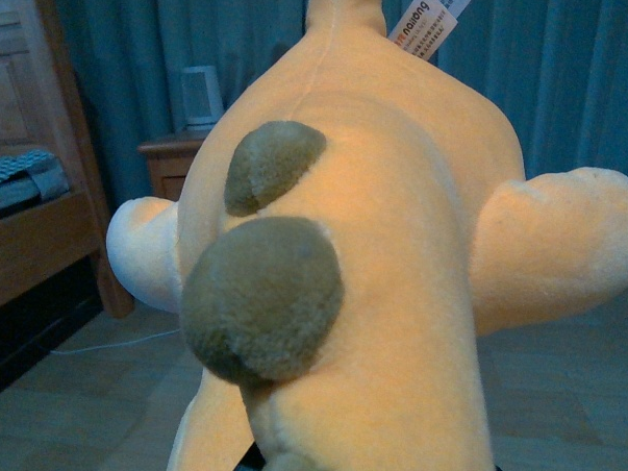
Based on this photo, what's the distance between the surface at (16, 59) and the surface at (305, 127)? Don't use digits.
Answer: One hundred forty-three centimetres
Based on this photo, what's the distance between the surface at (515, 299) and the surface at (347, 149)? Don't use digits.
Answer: Seven centimetres
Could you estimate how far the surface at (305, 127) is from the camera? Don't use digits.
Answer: Seven centimetres
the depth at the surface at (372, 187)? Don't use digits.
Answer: Seven centimetres
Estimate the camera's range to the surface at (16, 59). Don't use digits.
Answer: One hundred fourteen centimetres
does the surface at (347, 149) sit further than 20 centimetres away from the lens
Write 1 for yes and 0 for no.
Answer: 0
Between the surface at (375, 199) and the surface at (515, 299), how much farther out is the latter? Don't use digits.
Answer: Five centimetres
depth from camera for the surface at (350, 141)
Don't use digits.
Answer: Eight centimetres
